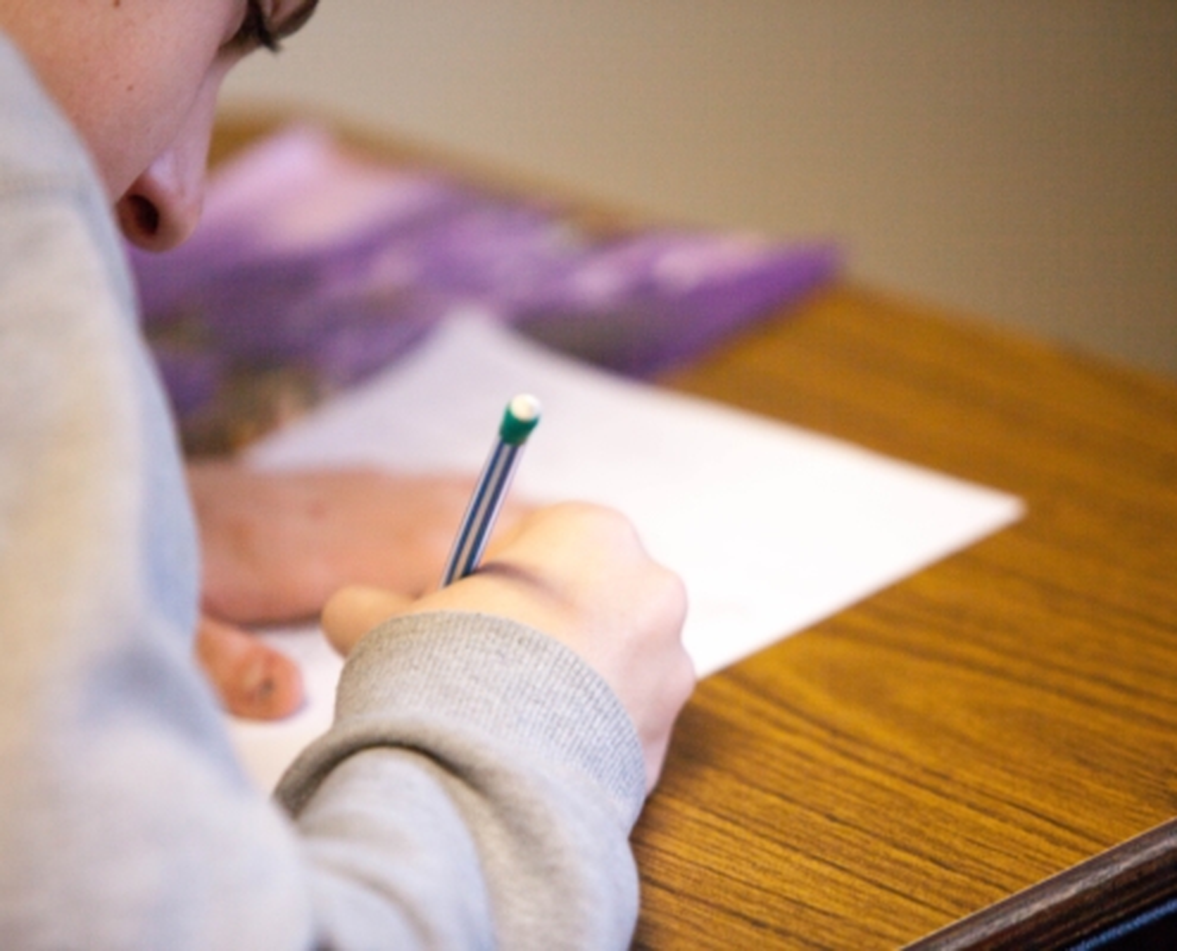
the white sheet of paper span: 25.4 centimetres
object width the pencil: 0.7 centimetres
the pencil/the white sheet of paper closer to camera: the pencil
